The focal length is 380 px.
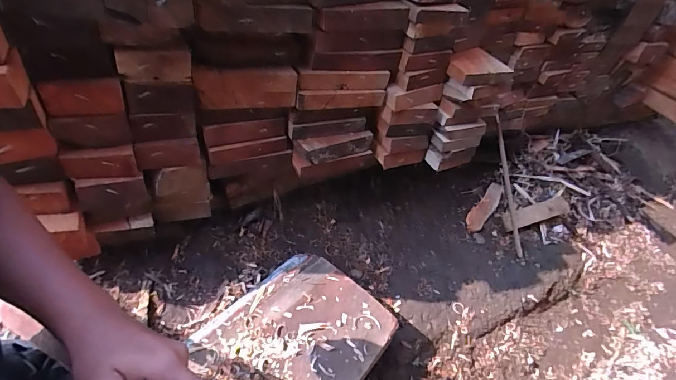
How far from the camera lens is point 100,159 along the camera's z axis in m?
0.75

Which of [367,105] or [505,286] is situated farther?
[505,286]

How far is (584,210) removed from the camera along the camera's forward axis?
4.327ft

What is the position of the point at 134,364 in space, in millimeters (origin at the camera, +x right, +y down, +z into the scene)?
(-163, 139, 306)

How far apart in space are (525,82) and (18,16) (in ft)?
3.74

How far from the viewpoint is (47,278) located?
1.098 feet

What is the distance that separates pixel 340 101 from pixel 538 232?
2.565 feet

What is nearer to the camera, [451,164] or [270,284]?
[270,284]

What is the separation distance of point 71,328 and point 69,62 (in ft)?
1.73

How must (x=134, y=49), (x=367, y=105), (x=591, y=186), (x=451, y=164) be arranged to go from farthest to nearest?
(x=591, y=186) > (x=451, y=164) > (x=367, y=105) > (x=134, y=49)

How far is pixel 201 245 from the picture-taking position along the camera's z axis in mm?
1005

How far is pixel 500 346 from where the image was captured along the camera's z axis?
1.01 m

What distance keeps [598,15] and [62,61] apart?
1308mm

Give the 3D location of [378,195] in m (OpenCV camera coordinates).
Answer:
(0.131, 0.017, 1.229)

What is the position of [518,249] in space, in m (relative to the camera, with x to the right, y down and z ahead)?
(0.547, 0.179, 1.159)

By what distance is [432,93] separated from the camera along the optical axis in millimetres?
932

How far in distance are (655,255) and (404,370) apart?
101.4 cm

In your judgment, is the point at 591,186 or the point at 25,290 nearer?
the point at 25,290

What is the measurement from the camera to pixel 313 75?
2.695 feet

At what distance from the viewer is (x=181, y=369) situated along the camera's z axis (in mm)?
313

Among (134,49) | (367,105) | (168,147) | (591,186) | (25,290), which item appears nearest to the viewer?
(25,290)

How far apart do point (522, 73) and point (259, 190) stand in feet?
2.58

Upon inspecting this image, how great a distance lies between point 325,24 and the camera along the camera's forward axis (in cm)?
78.8
